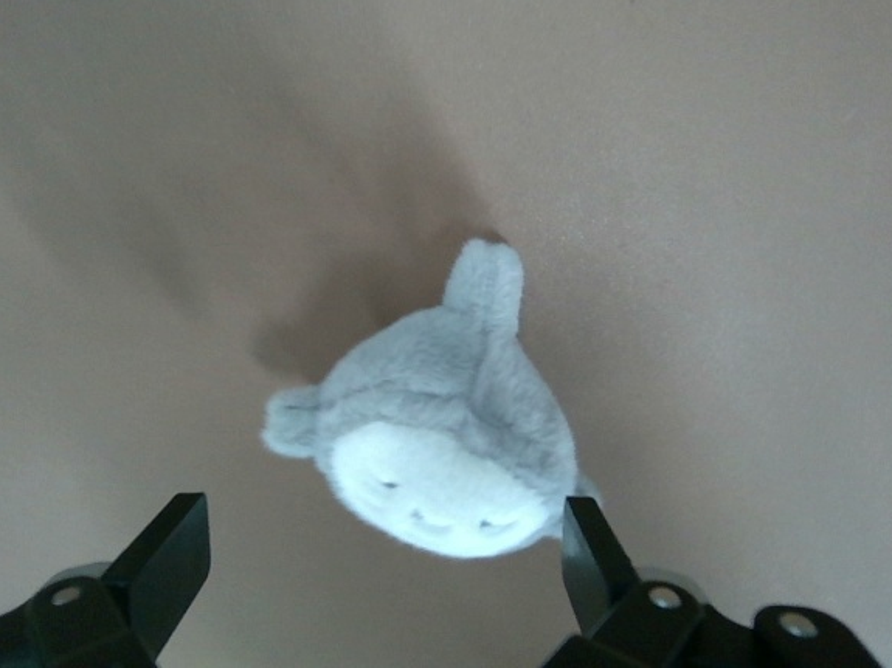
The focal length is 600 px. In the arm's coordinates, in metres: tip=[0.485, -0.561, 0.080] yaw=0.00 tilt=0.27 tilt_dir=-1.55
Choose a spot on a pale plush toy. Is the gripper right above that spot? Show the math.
Pale plush toy: at (438, 434)
Where the gripper would land: (387, 506)
Error right in the picture ≈ 0.015 m
Error up in the picture ≈ 0.023 m
Picture right, in the arm's axes = (cos(yaw), sin(yaw)) = (cos(0.00), sin(0.00)) = (1.000, 0.000)
Picture up, in the arm's axes = (-sin(yaw), cos(yaw)) = (0.000, 1.000)
Move = error right × picture right + error up × picture up = 0.015 × (1.000, 0.000) + 0.023 × (0.000, 1.000) = (0.015, 0.023) m
Target = tip + move = (0.485, -0.561) + (0.015, 0.023) = (0.500, -0.538) m
Distance to move = √(0.015² + 0.023²) = 0.027 m
Lined up (within 0.02 m)? 0.027 ≥ 0.02, so no
